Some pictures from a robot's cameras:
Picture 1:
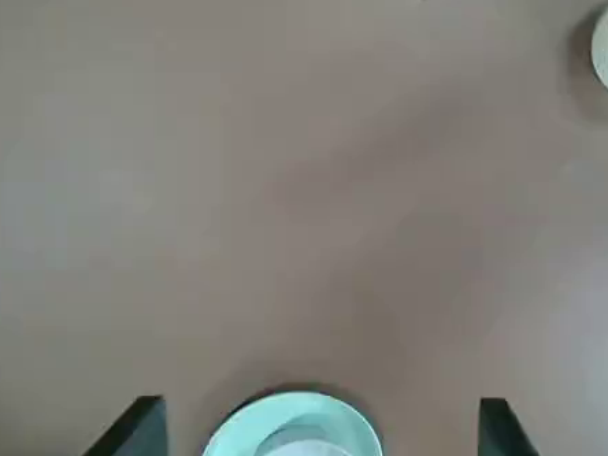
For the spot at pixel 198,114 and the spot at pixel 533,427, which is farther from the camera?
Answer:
the spot at pixel 533,427
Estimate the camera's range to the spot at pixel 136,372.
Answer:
about 509 mm
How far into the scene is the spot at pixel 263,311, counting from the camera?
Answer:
about 513 mm
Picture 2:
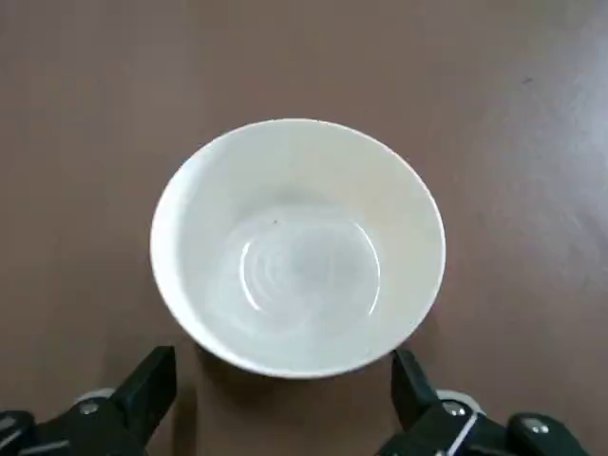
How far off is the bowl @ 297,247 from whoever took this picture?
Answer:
about 195 mm
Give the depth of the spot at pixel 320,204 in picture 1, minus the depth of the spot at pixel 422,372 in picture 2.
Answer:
382 mm
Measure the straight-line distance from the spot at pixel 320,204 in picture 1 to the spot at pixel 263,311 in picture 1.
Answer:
about 115 mm
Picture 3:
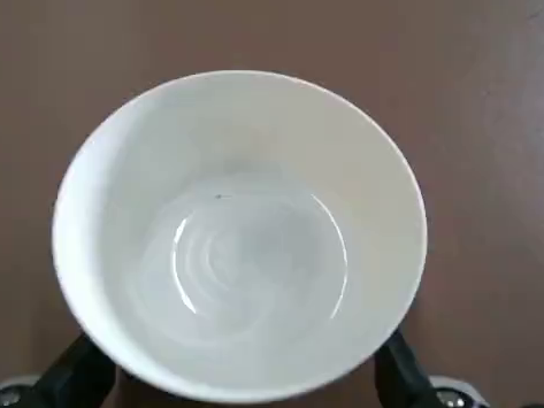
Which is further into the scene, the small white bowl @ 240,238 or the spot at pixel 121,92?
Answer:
the spot at pixel 121,92
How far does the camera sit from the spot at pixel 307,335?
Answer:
about 169 mm
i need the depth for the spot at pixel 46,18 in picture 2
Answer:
about 280 mm
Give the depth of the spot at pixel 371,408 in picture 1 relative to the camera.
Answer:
about 544 mm
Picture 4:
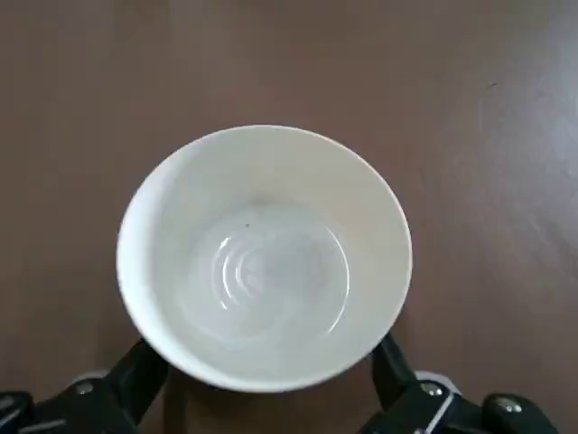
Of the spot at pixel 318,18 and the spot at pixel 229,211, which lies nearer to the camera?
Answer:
the spot at pixel 229,211
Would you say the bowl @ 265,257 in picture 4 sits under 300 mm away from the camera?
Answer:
yep
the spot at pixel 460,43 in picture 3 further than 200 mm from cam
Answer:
yep
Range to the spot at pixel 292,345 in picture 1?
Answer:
about 522 mm
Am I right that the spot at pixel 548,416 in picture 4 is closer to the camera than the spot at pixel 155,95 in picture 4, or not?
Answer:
yep
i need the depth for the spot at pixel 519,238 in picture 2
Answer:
about 209 mm
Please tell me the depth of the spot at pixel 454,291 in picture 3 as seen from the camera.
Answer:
about 186 mm
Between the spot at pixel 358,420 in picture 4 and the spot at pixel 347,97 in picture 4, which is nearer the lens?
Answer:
the spot at pixel 358,420 in picture 4
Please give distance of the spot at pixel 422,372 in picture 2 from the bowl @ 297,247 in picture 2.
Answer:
about 95 mm
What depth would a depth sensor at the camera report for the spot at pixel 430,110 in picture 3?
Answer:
about 228 mm
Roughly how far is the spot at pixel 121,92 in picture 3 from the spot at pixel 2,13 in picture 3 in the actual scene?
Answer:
about 92 mm
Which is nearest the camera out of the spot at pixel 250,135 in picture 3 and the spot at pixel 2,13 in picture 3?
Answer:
the spot at pixel 250,135 in picture 3
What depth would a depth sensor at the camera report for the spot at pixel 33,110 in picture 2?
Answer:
about 236 mm
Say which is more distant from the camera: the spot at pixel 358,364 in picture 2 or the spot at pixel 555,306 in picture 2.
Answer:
the spot at pixel 555,306 in picture 2
